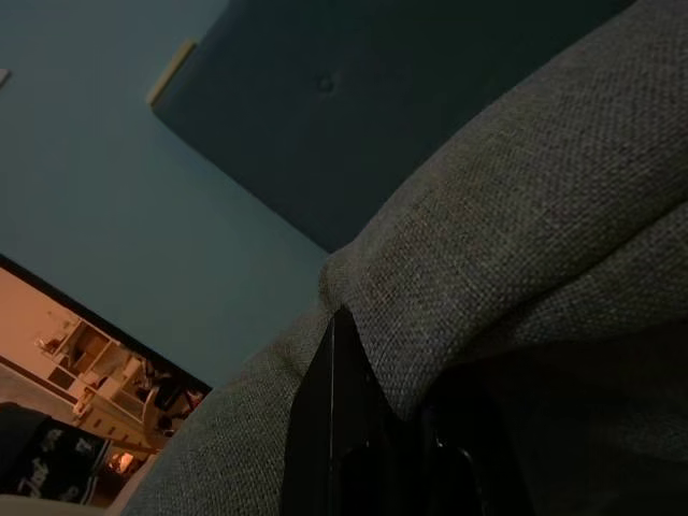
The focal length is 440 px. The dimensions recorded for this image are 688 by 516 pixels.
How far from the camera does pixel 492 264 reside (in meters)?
0.064

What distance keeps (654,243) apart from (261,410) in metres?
0.084

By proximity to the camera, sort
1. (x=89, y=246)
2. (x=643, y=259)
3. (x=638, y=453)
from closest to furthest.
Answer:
(x=643, y=259), (x=638, y=453), (x=89, y=246)

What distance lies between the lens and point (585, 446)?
0.316ft

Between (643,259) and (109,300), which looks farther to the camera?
(109,300)

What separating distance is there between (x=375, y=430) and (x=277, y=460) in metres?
0.035

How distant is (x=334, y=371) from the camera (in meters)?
0.074

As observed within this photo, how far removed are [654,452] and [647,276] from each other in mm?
58

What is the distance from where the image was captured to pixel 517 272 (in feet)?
0.205

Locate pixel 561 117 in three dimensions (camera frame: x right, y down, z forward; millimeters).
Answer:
(35, -22, 70)

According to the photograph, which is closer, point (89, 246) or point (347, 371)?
point (347, 371)

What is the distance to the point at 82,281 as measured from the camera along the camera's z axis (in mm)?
841

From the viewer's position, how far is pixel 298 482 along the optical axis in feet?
0.213

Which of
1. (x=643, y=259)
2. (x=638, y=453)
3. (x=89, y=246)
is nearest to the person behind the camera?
(x=643, y=259)

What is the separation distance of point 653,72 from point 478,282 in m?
0.041

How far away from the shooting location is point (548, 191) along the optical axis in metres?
0.064

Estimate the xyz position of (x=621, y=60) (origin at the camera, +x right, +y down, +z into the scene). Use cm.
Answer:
(4.5, -3.1, 7.0)

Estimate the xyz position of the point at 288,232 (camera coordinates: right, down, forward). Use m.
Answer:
(-0.111, -0.039, 0.859)

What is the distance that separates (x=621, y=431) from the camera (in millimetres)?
93

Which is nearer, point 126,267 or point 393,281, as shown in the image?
point 393,281

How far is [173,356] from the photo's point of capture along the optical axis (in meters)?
0.875

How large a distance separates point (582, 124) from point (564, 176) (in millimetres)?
10

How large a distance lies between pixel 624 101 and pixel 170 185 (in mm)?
858
